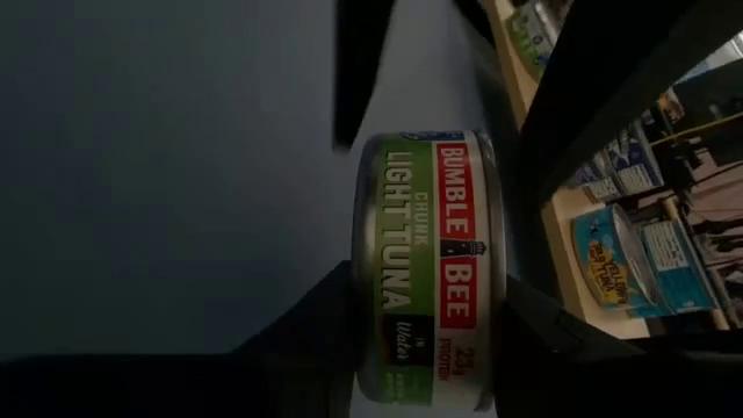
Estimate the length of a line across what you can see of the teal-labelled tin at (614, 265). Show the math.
Actual size ≈ 7.9 cm
Endpoints: (595, 211), (629, 308)
Size in the image = √((629 − 595)² + (308 − 211)²) = 103 px
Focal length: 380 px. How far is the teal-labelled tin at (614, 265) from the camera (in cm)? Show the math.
Distance = focal length × actual size / size in the image = 380 × 7.9 / 103 = 29.1 cm
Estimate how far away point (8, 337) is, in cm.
9.3
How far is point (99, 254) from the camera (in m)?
0.11
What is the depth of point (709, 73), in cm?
247.8
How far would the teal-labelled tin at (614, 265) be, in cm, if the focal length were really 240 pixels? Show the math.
Distance = focal length × actual size / size in the image = 240 × 7.9 / 103 = 18.4 cm
